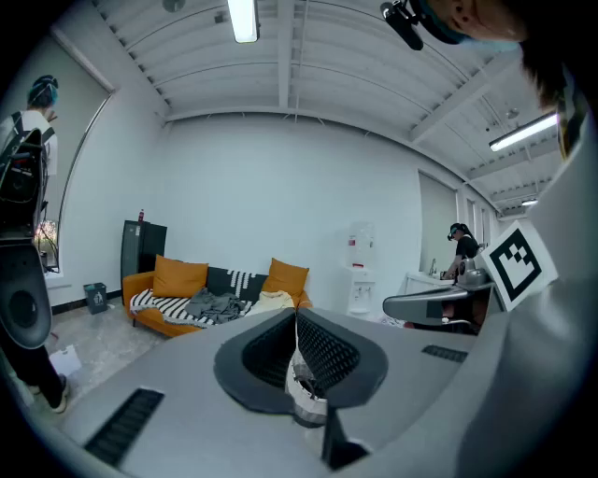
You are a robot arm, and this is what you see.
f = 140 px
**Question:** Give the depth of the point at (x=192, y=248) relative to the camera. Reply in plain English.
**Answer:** About 1.40 m.

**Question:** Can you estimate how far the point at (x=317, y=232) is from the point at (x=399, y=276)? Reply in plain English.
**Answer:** Just about 1.25 m.

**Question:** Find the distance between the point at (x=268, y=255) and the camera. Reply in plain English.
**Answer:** 1.46 m or so.

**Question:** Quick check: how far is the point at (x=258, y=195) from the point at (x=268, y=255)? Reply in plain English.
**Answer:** It's about 0.66 m.

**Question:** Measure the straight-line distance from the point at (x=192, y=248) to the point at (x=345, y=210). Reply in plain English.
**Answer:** It comes to 1.80 m.

